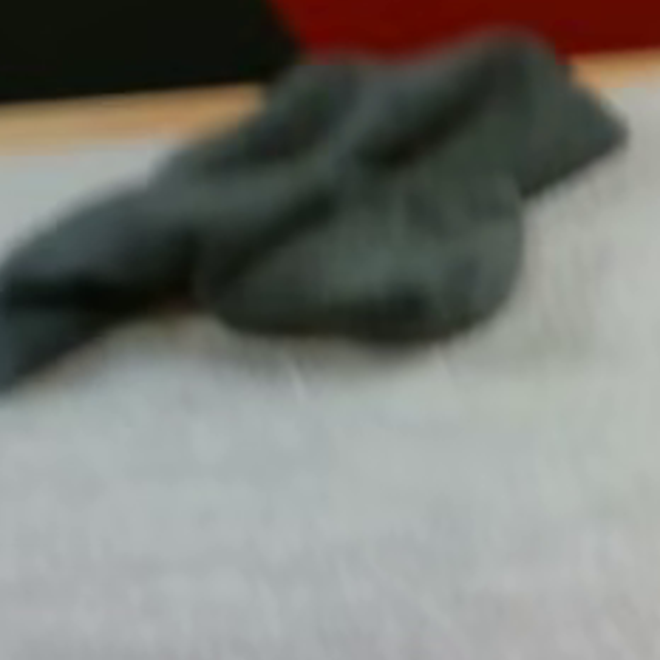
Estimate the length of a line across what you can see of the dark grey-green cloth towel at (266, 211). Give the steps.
True size ≈ 21.9 cm
Endpoints: (12, 246), (576, 170)
Size in the image = √((576 - 12)² + (246 - 170)²) = 569 px
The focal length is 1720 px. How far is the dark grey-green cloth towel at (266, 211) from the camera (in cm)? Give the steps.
Depth = focal length × true size / size in the image = 1720 × 21.9 / 569 = 66.2 cm
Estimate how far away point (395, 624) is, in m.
0.50
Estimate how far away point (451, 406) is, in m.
0.57
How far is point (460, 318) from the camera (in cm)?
60.0
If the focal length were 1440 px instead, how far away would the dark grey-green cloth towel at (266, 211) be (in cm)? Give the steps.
Depth = focal length × true size / size in the image = 1440 × 21.9 / 569 = 55.4 cm
